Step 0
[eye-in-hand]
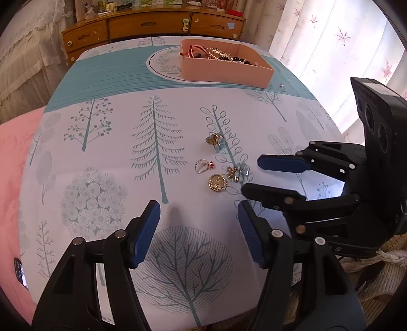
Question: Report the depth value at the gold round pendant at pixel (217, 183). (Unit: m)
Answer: 0.158m

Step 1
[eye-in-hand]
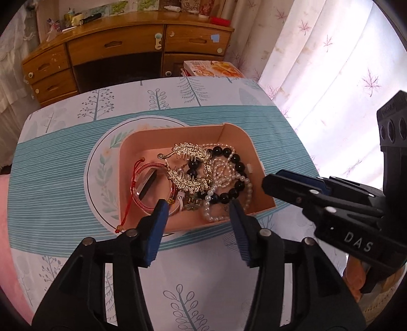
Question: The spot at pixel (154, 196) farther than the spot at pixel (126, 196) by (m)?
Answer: 0.036m

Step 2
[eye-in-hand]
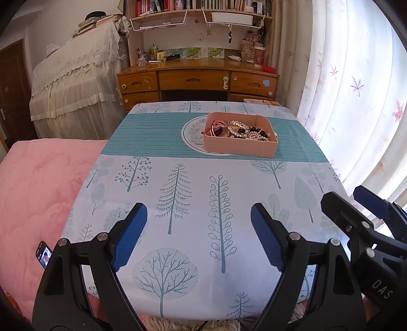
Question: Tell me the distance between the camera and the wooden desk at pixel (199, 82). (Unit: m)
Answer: 0.950m

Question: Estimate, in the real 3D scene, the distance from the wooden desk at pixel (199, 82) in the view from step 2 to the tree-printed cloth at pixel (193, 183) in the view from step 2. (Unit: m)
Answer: 0.859m

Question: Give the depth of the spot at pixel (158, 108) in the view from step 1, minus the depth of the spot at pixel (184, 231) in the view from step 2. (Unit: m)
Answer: 0.038m

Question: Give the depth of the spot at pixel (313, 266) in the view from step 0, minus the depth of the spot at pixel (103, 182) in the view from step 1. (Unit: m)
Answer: -0.138m

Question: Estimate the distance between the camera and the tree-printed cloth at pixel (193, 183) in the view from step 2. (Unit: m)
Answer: 0.302m

